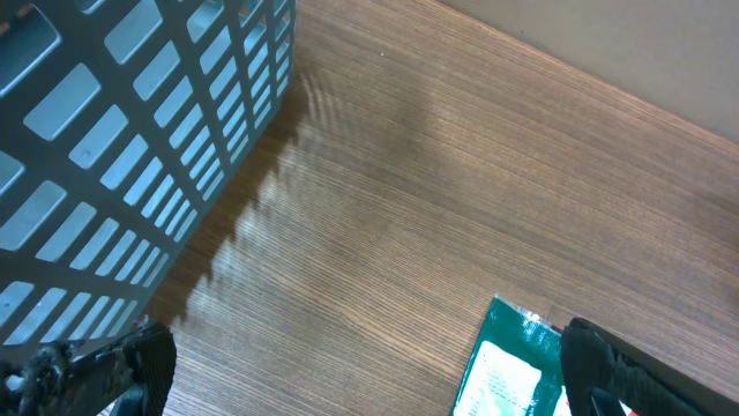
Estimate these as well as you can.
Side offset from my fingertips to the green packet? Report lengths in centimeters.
11.4 centimetres to the right

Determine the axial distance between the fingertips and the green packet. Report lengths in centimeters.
13.7 centimetres

